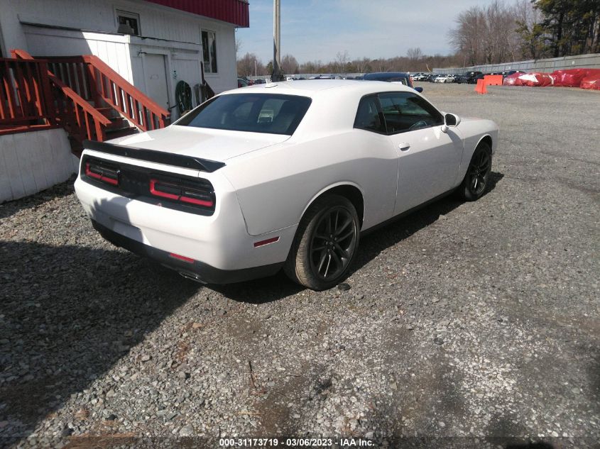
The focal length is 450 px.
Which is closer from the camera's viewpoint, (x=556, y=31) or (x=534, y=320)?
(x=534, y=320)

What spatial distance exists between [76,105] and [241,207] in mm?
4956

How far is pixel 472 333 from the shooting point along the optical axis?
3.07 meters

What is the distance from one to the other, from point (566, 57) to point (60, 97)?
56.9 meters

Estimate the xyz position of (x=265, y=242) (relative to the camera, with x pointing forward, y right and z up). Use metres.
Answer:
(3.02, -0.23, -0.12)

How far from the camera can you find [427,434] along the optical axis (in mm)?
2242

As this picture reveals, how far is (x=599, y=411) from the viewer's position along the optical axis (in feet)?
7.80

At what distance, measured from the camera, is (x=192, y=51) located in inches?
390

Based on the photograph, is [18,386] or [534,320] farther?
[534,320]

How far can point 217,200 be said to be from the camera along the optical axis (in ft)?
8.86

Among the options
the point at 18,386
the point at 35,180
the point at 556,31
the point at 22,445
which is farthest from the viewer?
the point at 556,31

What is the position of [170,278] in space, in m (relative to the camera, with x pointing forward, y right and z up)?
(3.85, -1.10, -0.46)

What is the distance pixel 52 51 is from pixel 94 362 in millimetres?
7497

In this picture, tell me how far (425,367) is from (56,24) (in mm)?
9062

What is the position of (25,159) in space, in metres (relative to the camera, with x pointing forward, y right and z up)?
(5.93, -3.60, 0.85)

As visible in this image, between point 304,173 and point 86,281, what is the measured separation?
207cm

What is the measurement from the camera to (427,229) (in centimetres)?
505

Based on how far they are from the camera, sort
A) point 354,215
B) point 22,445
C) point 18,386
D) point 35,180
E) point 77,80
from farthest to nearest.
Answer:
point 77,80 > point 35,180 > point 354,215 > point 18,386 > point 22,445

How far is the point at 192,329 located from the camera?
3.13 m

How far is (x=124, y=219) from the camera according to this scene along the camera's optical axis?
3176mm

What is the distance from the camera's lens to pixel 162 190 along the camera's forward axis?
9.75ft

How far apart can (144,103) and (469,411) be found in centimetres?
636

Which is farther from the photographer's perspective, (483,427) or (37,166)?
(37,166)
